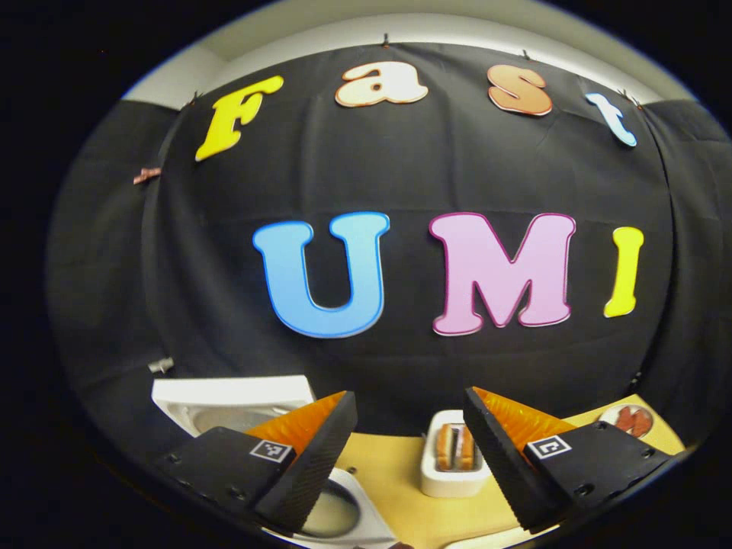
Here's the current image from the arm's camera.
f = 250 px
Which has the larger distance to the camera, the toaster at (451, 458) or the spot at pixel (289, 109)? The farther one is the spot at pixel (289, 109).
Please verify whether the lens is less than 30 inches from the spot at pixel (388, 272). yep
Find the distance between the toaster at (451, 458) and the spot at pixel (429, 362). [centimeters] Somewhere around 26.7 centimeters.
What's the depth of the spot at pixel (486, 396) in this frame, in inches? 4.4 inches from the camera.
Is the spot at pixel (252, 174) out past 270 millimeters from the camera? yep
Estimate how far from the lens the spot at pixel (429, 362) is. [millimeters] 516 millimeters.
